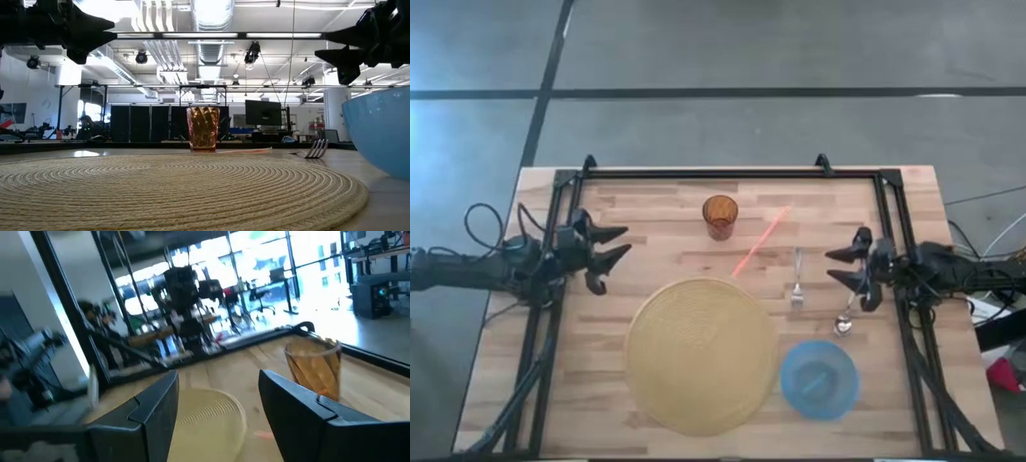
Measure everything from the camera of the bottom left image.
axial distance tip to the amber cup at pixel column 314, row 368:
199 mm.
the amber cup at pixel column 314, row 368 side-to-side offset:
Right by 163 mm.
